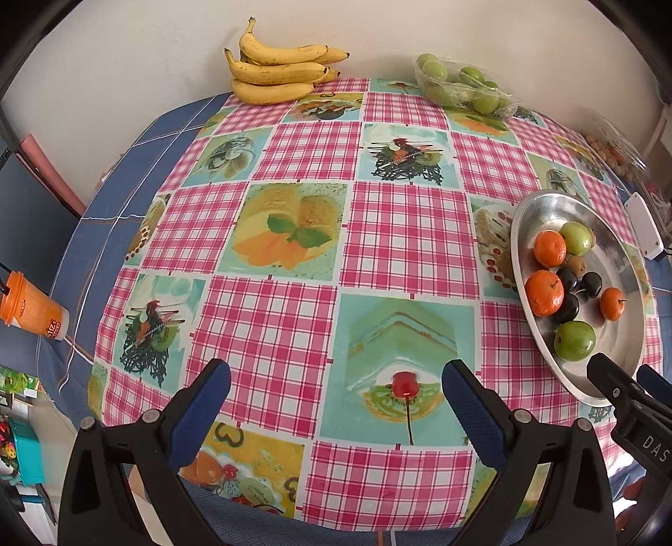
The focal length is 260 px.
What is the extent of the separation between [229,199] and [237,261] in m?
0.09

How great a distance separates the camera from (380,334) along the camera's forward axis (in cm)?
19.6

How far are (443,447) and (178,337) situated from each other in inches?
9.77

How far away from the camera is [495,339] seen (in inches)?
7.17

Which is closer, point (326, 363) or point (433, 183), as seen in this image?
point (326, 363)

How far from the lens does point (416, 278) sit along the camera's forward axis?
0.695ft

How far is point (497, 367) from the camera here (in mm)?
173

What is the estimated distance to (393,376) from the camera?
0.597ft

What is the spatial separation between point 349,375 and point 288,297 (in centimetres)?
8.3

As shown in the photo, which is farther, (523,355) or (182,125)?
(182,125)

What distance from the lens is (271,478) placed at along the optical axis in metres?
0.16

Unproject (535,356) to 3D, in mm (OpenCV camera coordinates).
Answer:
(176, 60, 171)

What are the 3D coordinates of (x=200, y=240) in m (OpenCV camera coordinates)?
(-0.149, -0.054, 0.255)

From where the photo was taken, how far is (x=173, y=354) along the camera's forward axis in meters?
0.20

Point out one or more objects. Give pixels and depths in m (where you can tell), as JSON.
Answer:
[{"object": "round metal dish", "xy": [546, 210], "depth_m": 0.208}, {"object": "orange cup", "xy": [32, 307]}]

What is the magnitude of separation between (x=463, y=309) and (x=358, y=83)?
45.0 cm

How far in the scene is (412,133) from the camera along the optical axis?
289mm

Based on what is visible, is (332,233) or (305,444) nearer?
(305,444)
